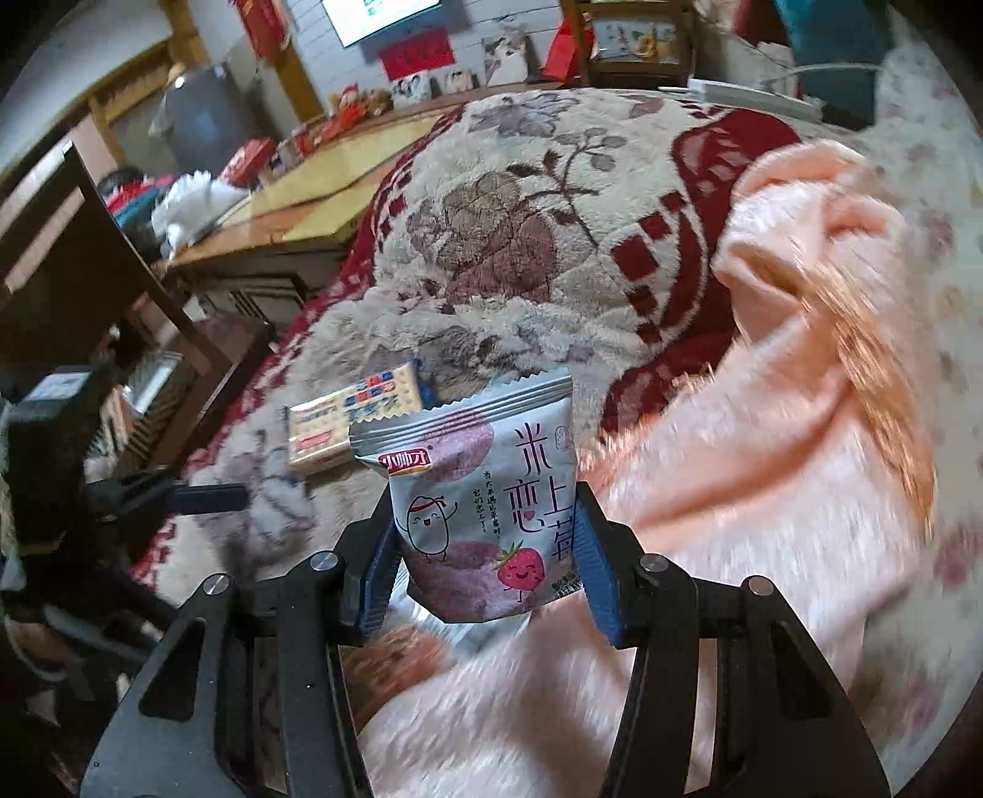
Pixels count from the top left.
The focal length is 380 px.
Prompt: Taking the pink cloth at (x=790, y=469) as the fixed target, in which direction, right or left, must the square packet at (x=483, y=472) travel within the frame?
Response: right

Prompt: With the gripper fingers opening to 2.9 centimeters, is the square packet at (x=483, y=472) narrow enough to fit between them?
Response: no

